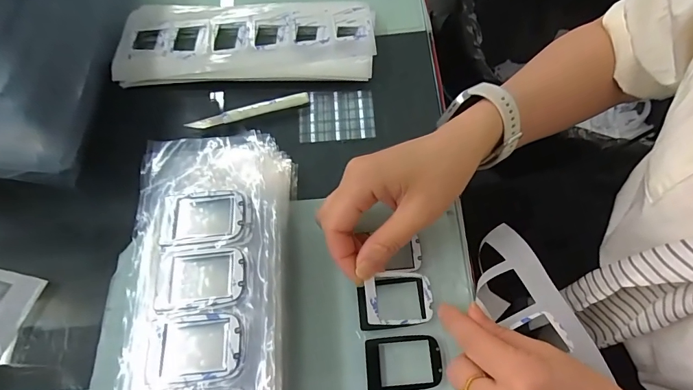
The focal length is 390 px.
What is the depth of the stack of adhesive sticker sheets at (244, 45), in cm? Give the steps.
Endpoints: (115, 51), (376, 45)
Actual size ≈ 24.9 cm
Apparent size = √((376 - 115)² + (51 - 45)²) = 261 px
Distance = focal length × actual size / apparent size = 390 × 24.9 / 261 = 37.2 cm
